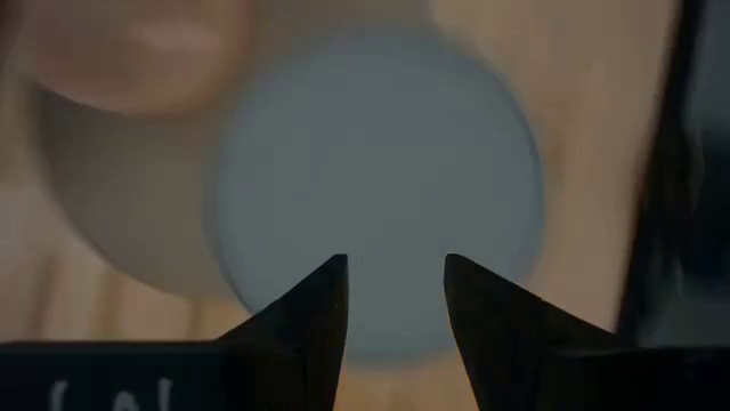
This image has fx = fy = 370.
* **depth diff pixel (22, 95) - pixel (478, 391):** 26.8 centimeters.
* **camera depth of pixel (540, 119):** 29.7 centimeters.
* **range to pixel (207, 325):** 32.0 centimeters.
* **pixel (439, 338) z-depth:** 28.8 centimeters.
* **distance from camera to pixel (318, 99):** 31.3 centimeters.
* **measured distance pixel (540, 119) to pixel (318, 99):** 18.3 centimeters.
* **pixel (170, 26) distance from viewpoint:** 32.7 centimeters.
